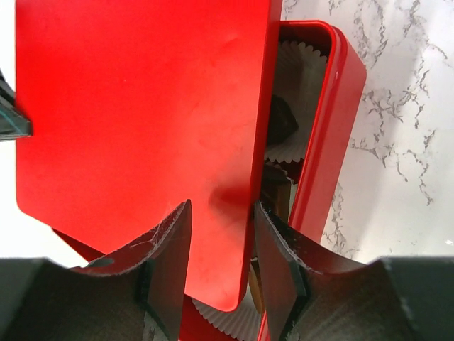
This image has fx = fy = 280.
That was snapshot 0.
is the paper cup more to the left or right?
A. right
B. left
A
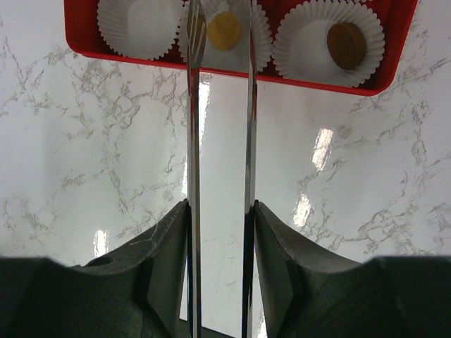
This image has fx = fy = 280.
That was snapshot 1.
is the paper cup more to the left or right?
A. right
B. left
A
